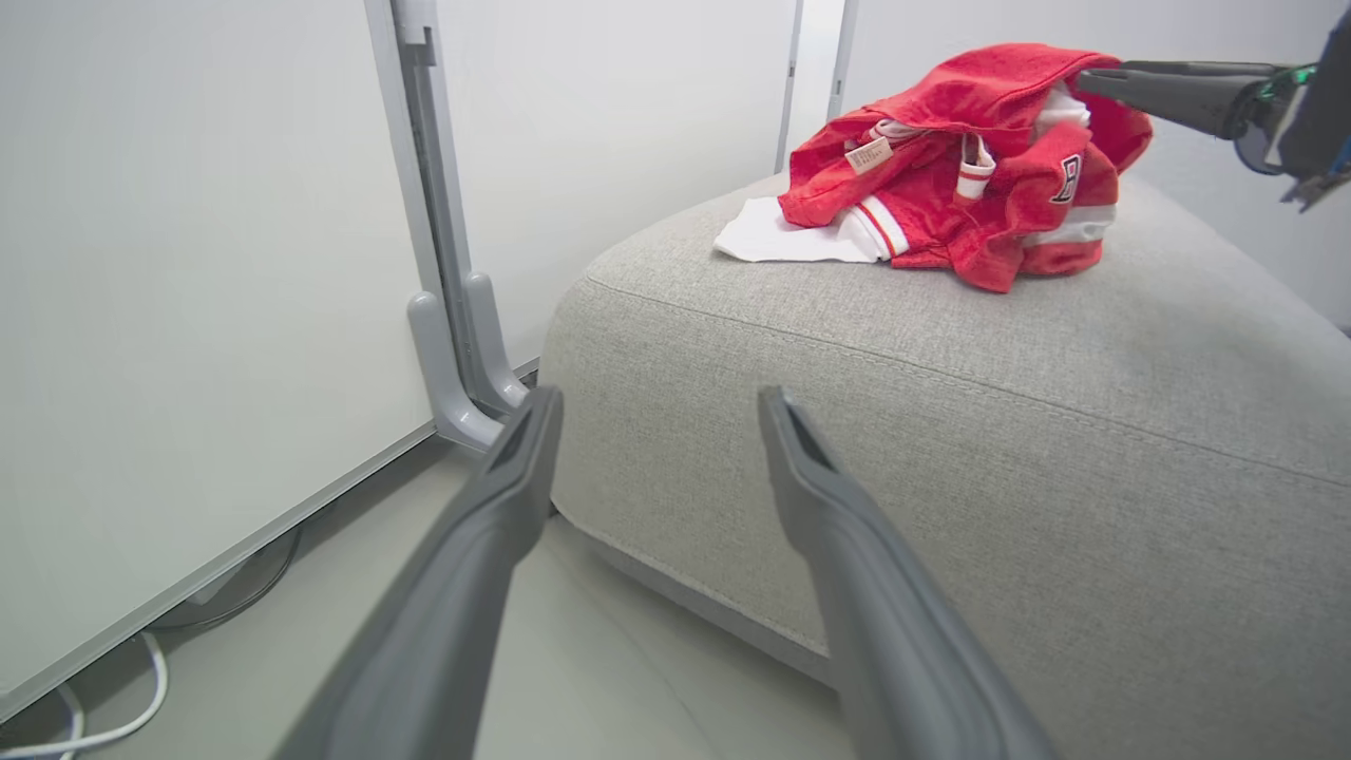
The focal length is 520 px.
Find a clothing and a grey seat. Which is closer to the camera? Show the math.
Clothing: pixel (950, 179), depth ≈ 32.4 cm
Grey seat: pixel (950, 421), depth ≈ 26.8 cm
Comparison: 26.8 < 32.4
Answer: grey seat
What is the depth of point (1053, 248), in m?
0.310
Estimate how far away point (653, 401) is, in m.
0.355
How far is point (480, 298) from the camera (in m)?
0.664
